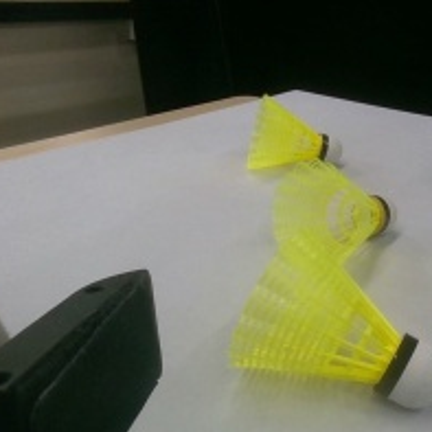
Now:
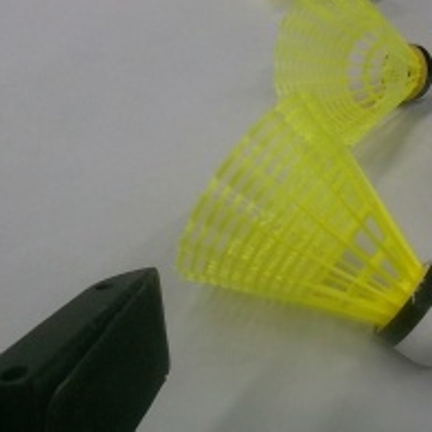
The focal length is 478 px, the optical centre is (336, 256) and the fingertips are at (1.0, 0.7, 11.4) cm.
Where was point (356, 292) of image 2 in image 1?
[358, 357]
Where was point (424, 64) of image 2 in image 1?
[382, 208]
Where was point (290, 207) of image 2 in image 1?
[308, 299]
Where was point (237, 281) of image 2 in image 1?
[273, 359]
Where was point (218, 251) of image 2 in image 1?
[261, 335]
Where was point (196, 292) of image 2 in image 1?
[238, 380]
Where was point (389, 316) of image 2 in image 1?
[381, 372]
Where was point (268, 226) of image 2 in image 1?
[293, 313]
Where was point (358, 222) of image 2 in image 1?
[353, 308]
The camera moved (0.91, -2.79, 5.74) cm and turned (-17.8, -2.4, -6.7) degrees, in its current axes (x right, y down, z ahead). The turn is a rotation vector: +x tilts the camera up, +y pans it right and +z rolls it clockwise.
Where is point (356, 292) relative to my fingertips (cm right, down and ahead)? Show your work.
In image 1: (358, 357)
Lens distortion: small
Corrected for the turn = (358, 357) rotated by (17.8, 2.4, 6.7) degrees = (375, 210)
Parallax in y = 210 - 292 = -82 px
Pixels from centre = 210 - 256 = -46 px
Depth = (focal length * move down - pixels from centre * move ahead) / parallax = (478 * (-2.79) - (-46) * 5.74) / (-82) = (-1333.62 - (-264.04)) / (-82) = -1069.58 / (-82) = 13.0 cm
Right of the camera = (x - centre x) * depth / focal length = (356 - 336) * 13.0 / 478 = 0.5 cm
Down from the camera = (y - centre y) * depth / focal length = (292 - 256) * 13.0 / 478 = 1.0 cm
From the fingertips = (right, down, depth) - fingertips = (0.5, 1.0, 13.0) - (1.0, 0.7, 11.4) = (-0.5, 0.3, 1.6) cm
Between the fingers? no
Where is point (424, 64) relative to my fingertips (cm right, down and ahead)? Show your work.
In image 1: (382, 208)
Lens distortion: small
Corrected for the turn = (382, 208) rotated by (17.8, 2.4, 6.7) degrees = (422, 55)
Parallax in y = 55 - 64 = -9 px, too small to triangulate
Depth ~ 22.4 cm
Right of the camera = (x - centre x) * depth / focal length = (424 - 336) * 22.4 / 478 = 4.1 cm
Down from the camera = (y - centre y) * depth / focal length = (64 - 256) * 22.4 / 478 = -9.0 cm
From the fingertips = (right, down, depth) - fingertips = (4.1, -9.0, 22.4) - (1.0, 0.7, 11.4) = (3.1, -9.7, 11.0) cm
Between the fingers? no
